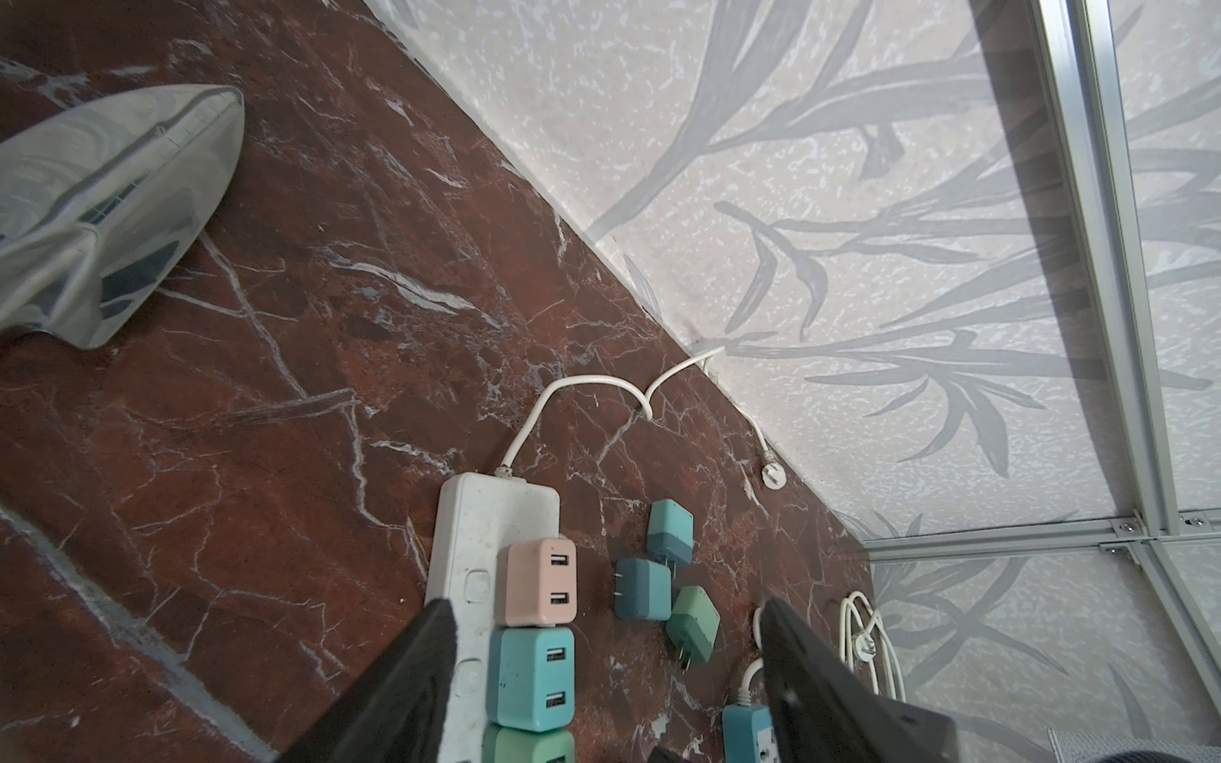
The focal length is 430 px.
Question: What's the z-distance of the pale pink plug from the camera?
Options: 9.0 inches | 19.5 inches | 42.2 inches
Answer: 9.0 inches

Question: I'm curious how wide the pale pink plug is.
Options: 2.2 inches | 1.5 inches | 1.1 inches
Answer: 1.5 inches

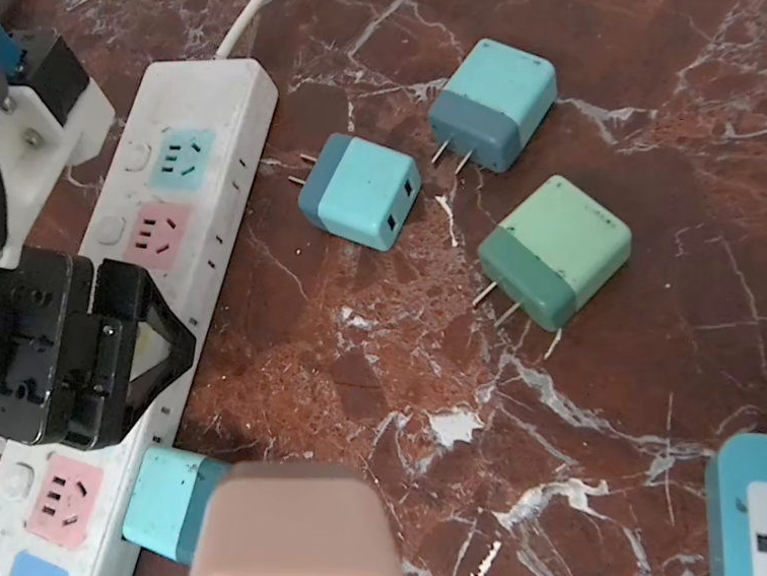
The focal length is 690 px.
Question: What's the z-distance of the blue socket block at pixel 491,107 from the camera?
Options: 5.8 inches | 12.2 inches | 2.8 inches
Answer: 12.2 inches

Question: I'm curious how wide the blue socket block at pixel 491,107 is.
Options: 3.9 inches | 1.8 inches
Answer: 1.8 inches

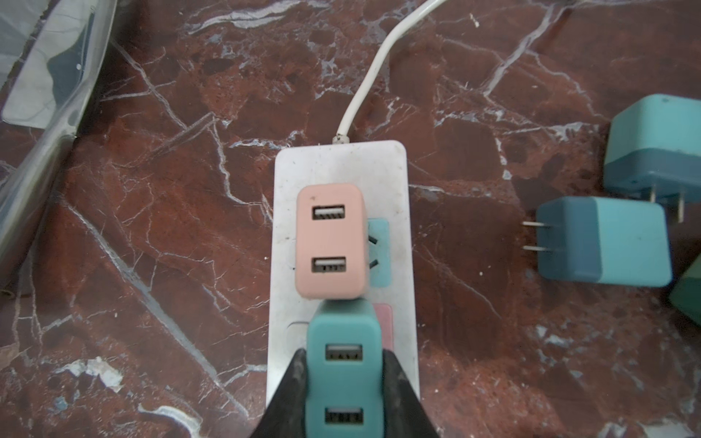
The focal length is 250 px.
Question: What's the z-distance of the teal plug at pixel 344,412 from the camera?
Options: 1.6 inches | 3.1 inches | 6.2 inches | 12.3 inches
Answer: 3.1 inches

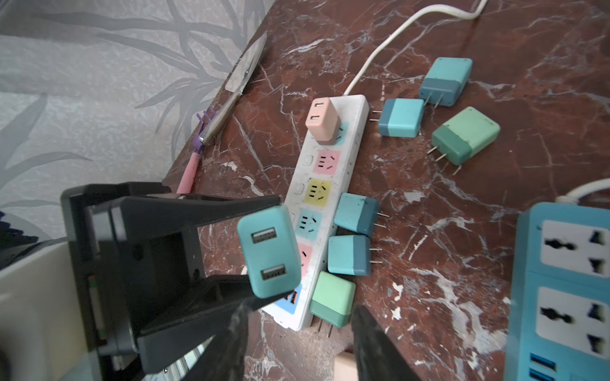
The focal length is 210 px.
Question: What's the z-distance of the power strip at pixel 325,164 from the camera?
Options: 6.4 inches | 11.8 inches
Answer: 11.8 inches

